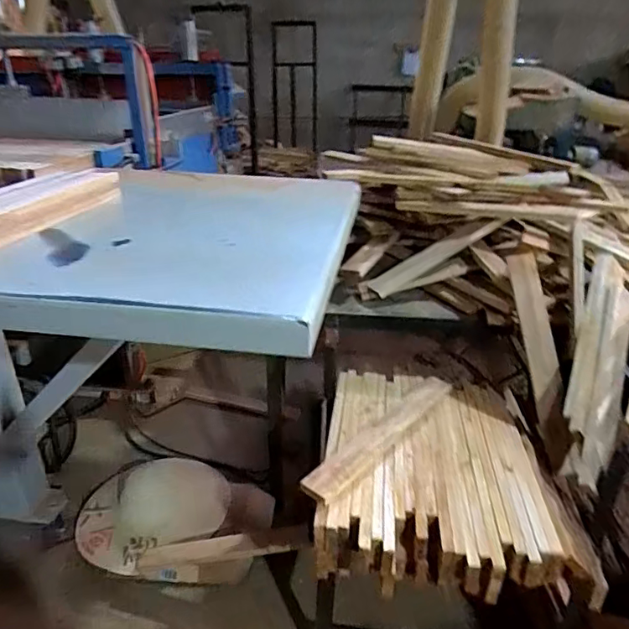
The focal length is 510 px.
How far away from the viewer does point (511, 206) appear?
136.4 centimetres

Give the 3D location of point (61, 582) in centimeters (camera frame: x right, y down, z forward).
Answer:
(-64.6, 68.5, 129.4)

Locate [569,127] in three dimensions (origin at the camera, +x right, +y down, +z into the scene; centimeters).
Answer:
(119.0, -87.2, 236.7)

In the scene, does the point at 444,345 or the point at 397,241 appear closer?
the point at 397,241

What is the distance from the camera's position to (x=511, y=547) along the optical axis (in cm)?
80.0

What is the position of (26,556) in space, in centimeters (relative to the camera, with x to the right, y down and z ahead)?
(-77.3, 64.9, 135.9)

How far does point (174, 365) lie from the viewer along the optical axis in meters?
2.11

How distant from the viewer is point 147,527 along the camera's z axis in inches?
53.51

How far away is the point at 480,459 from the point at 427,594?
429mm

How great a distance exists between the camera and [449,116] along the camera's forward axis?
2608 millimetres

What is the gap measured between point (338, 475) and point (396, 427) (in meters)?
0.18

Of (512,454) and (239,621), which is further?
(239,621)

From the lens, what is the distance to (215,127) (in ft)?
7.87

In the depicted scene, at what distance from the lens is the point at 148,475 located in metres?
1.50

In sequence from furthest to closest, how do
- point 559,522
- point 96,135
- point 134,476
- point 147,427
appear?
point 147,427 → point 96,135 → point 134,476 → point 559,522

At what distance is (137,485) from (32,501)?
0.27 m

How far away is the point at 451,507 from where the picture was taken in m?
0.87

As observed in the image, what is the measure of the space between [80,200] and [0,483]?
0.81 meters

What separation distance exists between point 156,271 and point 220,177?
55.8 cm

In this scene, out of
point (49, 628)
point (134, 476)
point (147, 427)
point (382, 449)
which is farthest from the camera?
point (147, 427)

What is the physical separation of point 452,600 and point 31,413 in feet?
3.55

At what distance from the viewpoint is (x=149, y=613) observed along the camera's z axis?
1.25m

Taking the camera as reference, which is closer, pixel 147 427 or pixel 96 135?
pixel 96 135
